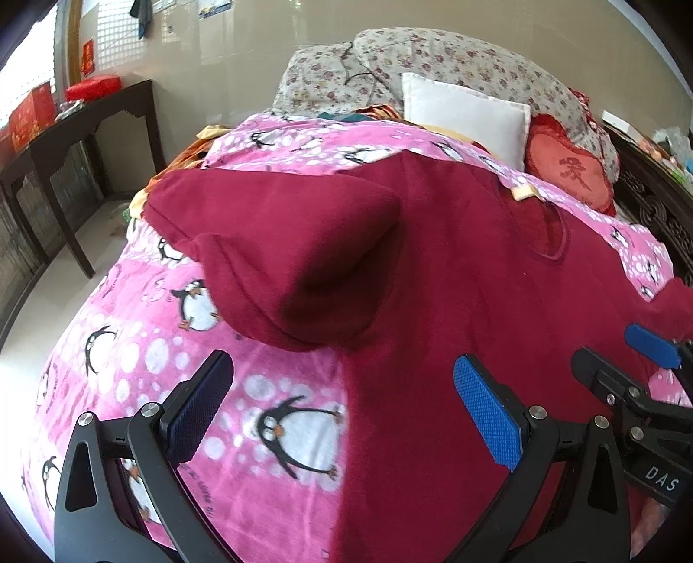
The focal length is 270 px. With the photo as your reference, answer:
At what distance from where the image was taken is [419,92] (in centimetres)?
59.4

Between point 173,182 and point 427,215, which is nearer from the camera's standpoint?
point 427,215

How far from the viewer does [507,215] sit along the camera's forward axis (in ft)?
0.701

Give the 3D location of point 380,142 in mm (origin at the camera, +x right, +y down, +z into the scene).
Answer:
(44, -171, 289)

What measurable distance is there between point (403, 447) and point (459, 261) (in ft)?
0.449

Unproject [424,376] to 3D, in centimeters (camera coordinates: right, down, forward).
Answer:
(5.1, 5.8, 15.5)

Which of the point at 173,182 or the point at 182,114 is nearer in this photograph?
the point at 173,182

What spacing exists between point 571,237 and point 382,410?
26.8 centimetres

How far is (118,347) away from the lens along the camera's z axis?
0.467 ft

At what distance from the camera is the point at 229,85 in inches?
37.04

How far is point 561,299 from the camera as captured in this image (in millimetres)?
187

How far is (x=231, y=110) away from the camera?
104.3 cm

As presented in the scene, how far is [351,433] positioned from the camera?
138 millimetres

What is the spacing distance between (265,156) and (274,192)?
20.2 cm

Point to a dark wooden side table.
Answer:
(82, 126)

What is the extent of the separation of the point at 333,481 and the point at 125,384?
149 millimetres

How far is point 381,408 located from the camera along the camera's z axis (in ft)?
0.476

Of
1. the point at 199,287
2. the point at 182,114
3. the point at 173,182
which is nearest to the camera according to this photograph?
the point at 199,287
